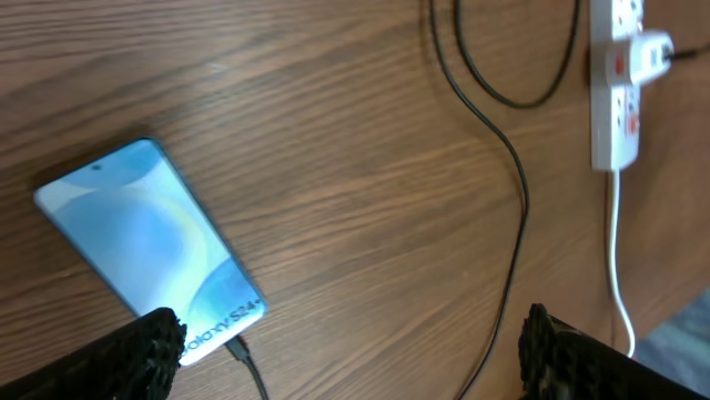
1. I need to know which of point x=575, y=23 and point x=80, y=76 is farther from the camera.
Point x=575, y=23 is the farther one.
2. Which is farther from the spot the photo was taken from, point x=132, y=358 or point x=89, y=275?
Point x=89, y=275 is further away.
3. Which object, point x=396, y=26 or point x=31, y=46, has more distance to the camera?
My answer is point x=396, y=26.
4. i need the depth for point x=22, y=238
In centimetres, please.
Around 21.6 cm.
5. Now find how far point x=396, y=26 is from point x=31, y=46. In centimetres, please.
I get 24.2 cm.
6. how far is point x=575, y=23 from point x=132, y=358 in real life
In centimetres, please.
Estimated: 47.6 cm.
